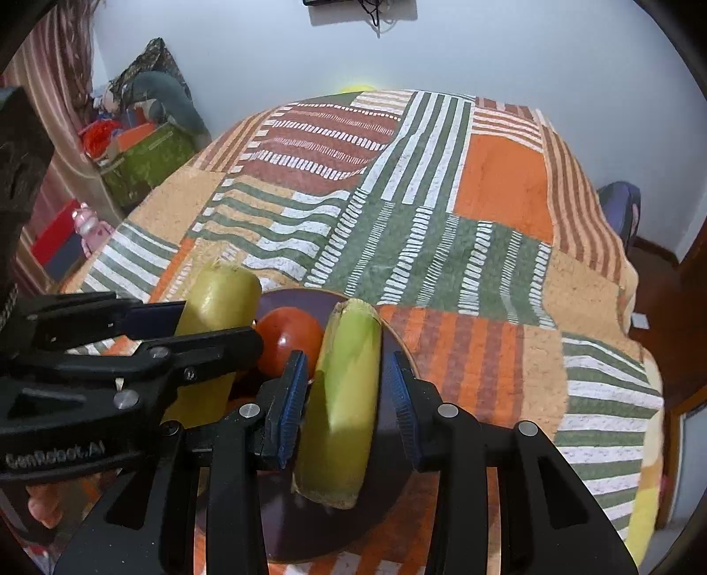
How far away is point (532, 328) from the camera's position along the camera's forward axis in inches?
6.67

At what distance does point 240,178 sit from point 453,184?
0.828 ft

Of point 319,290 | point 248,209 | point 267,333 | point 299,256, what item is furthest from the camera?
point 248,209

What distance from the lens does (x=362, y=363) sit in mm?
139

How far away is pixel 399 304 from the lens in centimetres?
21.1

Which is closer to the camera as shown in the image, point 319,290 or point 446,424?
point 446,424

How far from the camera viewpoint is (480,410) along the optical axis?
0.457ft

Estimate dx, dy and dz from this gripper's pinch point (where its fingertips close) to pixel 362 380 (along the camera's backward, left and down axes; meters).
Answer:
(-0.005, -0.007, 0.007)

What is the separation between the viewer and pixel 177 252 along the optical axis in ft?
0.931

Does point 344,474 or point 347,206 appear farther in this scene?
point 347,206

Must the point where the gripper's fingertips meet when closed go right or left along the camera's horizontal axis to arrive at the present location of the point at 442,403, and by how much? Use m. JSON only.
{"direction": "right", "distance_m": 0.030}

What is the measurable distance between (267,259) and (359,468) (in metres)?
0.198

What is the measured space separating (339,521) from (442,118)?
46.5 centimetres

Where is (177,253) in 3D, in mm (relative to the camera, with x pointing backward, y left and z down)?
(-282, 202, -48)

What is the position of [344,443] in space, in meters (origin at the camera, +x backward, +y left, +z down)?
(-0.113, 0.000, 0.069)

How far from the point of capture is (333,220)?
258 millimetres

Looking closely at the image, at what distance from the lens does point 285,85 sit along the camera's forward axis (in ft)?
3.034

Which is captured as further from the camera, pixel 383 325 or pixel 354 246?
pixel 354 246

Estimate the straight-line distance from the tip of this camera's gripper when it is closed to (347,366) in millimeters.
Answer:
7

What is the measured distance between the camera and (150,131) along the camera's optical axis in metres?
0.923

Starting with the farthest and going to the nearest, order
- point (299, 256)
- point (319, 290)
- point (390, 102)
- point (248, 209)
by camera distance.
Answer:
point (390, 102)
point (248, 209)
point (299, 256)
point (319, 290)

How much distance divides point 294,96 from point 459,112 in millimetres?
955

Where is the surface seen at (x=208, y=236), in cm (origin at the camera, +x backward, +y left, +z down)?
(-27.3, 15.3, -6.3)

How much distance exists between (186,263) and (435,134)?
35.5cm

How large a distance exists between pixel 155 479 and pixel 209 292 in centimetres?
8.8

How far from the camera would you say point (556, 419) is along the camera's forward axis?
0.395 ft

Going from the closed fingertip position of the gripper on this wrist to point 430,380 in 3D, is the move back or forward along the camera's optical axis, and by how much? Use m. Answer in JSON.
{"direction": "forward", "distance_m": 0.033}
